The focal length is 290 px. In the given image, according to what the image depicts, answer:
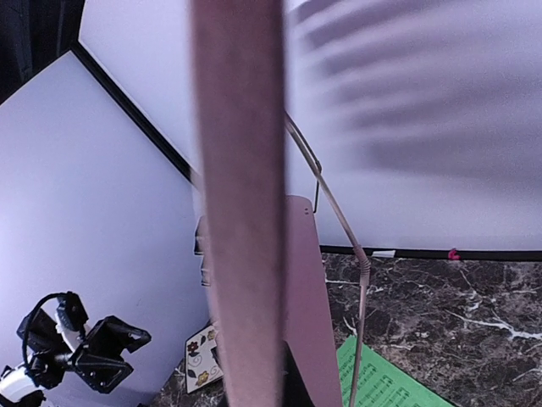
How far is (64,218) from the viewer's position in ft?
2.258

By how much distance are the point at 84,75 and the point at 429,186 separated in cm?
96.3

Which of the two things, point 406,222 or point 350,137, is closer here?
point 350,137

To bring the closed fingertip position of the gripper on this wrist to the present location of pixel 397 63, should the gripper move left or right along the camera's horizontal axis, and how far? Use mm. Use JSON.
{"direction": "right", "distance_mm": 183}

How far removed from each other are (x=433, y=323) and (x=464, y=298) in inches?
3.02

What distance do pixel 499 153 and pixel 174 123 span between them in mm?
756

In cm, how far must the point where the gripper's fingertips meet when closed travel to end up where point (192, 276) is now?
88.8

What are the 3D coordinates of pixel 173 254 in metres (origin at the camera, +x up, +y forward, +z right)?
(-0.163, 0.894, -0.289)

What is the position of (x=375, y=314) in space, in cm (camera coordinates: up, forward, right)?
(-23.0, 54.8, 23.5)

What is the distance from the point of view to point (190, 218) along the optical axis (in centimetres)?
94.2

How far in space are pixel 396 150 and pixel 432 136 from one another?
72mm

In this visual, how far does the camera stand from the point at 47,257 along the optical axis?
648 mm

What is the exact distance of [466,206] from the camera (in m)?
0.438

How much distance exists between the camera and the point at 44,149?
2.145ft

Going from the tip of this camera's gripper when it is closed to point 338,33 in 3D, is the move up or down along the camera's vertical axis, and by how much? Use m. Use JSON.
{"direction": "up", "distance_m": 0.290}

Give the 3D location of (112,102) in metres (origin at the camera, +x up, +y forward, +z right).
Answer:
(0.318, 0.785, -0.471)

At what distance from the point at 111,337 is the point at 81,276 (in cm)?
46.2

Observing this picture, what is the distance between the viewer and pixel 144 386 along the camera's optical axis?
77.8 cm

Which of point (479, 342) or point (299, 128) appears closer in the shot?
point (479, 342)

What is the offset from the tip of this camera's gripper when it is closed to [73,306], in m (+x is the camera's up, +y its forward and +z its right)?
(-0.088, 0.228, -0.260)

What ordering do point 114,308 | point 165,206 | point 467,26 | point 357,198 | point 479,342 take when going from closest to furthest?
point 467,26
point 479,342
point 357,198
point 114,308
point 165,206

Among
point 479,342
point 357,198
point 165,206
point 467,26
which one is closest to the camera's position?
point 467,26

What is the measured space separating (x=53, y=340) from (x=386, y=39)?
2.125 feet

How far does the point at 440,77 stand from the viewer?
312 mm

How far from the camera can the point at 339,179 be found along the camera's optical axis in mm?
589

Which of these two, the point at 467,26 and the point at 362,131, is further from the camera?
the point at 362,131

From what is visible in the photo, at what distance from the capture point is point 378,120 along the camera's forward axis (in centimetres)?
42.7
